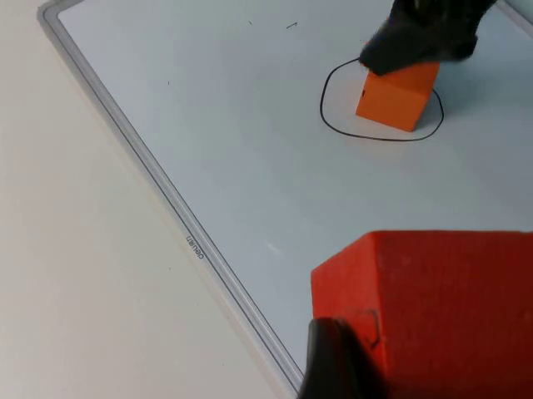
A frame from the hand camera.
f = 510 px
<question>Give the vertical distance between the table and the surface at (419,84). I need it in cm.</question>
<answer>5.5 centimeters</answer>
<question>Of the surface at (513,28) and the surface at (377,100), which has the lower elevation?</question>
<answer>The surface at (513,28)</answer>
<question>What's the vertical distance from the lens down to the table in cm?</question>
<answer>37.6 centimeters</answer>
